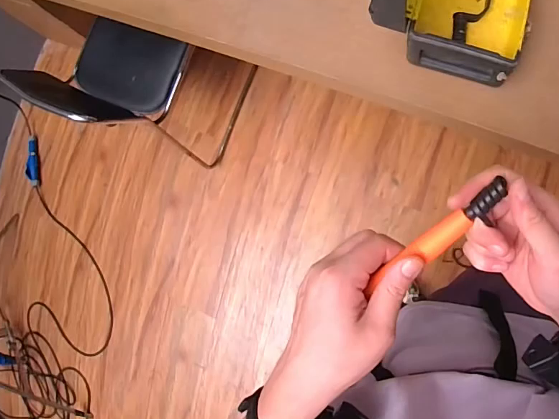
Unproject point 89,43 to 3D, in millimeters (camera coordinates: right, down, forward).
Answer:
(-653, -488, 1275)

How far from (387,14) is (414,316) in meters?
0.394

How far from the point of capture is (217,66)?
1603 millimetres

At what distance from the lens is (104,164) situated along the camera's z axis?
1718 millimetres

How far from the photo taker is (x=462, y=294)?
607 millimetres

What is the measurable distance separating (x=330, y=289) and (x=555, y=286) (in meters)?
0.158

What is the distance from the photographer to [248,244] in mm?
1591

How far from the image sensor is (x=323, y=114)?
152.1cm

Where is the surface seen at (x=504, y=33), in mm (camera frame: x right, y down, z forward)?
(375, -303, 641)

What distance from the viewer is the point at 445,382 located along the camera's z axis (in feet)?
1.174

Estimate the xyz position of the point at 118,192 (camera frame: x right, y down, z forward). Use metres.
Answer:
(-0.660, -0.047, 1.708)

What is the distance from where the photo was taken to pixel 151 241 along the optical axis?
1653 millimetres

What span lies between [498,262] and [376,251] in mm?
95

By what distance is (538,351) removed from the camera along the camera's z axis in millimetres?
317

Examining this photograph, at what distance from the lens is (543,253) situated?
257 mm
